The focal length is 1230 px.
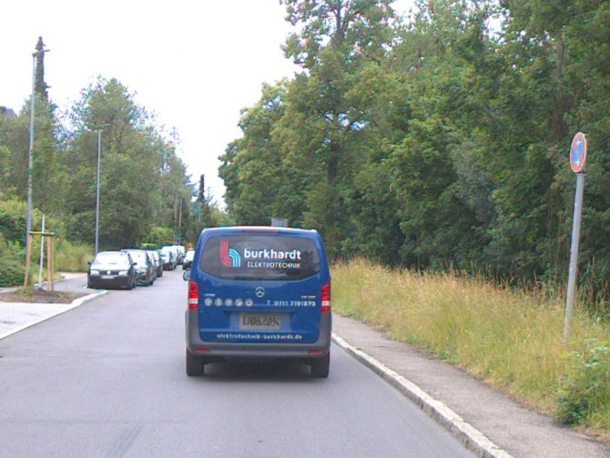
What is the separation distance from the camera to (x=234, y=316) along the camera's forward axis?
14738mm

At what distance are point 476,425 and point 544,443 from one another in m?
1.06

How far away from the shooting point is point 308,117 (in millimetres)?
67690

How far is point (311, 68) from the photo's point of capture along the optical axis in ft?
220

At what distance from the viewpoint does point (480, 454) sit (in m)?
10.1

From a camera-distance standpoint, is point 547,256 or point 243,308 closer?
point 243,308

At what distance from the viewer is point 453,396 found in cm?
1441

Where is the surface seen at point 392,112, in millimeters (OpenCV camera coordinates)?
(5043, -6384, 71175)

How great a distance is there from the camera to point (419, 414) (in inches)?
516

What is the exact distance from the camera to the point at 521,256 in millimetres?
41870

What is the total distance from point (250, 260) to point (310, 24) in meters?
52.7

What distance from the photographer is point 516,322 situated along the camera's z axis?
679 inches

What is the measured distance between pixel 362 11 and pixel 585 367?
186ft

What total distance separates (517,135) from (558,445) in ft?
84.9

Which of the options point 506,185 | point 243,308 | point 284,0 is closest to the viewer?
point 243,308

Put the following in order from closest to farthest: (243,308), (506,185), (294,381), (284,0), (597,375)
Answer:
(597,375) < (243,308) < (294,381) < (506,185) < (284,0)

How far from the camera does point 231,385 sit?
1604cm

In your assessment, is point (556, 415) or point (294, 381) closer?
point (556, 415)

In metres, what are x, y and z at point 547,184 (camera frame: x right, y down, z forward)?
(6.88, -1.20, 34.95)

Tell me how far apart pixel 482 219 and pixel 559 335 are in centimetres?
3164

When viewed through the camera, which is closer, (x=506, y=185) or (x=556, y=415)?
(x=556, y=415)

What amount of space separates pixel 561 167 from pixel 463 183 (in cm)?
1421

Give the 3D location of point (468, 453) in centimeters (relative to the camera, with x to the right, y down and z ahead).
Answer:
(140, 183, 1052)
